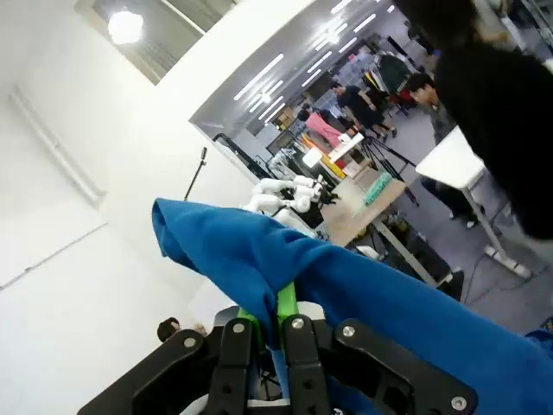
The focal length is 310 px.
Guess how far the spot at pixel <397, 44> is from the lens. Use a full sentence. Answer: The spot at pixel <397, 44> lies at roughly 558.0 centimetres from the camera.
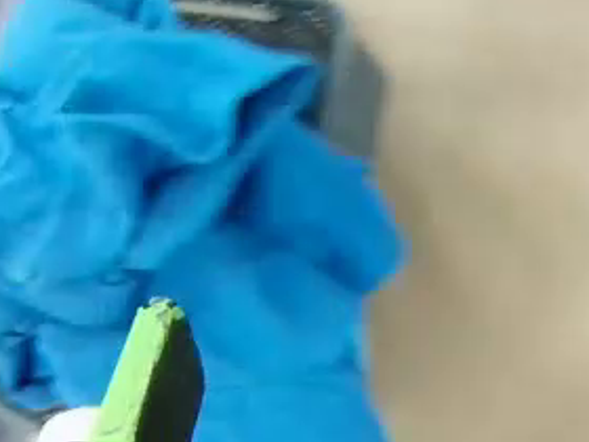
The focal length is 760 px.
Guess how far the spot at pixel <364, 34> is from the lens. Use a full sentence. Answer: The spot at pixel <364, 34> lies at roughly 53.8 centimetres from the camera.
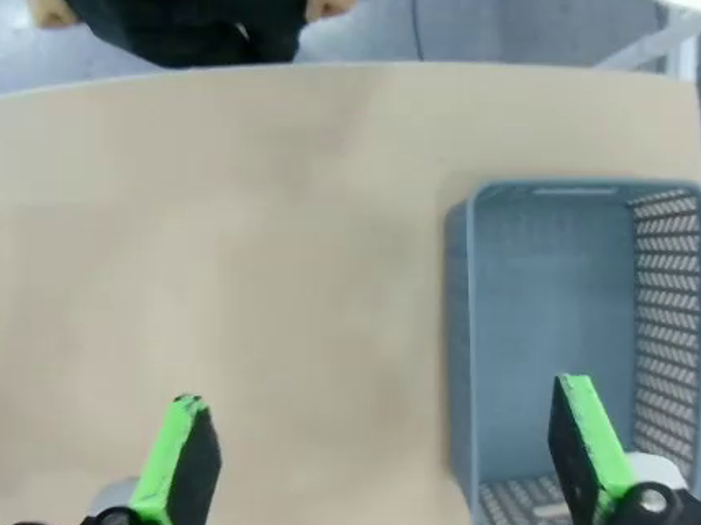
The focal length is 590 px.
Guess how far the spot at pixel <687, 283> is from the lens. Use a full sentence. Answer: The spot at pixel <687, 283> lies at roughly 47.6 centimetres from the camera.
